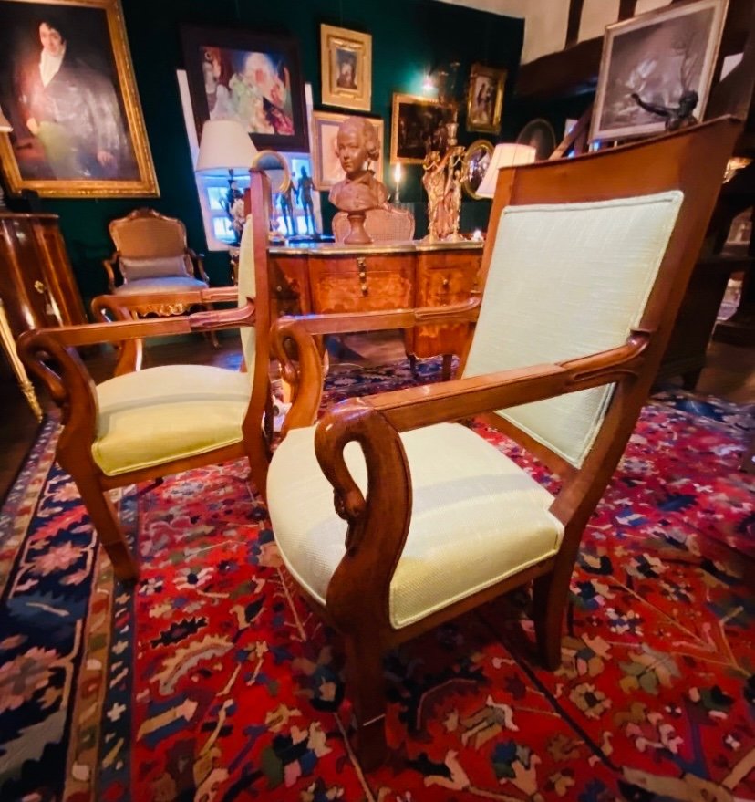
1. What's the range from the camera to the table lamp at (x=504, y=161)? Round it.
About 2.2 metres from the camera.
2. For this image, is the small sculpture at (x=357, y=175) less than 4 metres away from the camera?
yes
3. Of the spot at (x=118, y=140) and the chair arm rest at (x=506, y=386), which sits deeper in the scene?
That's the spot at (x=118, y=140).
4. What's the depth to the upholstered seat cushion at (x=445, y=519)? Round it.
I'd estimate 0.7 metres.
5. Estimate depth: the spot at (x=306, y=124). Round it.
3.0 metres.
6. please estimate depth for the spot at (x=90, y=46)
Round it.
About 2.5 metres from the camera.
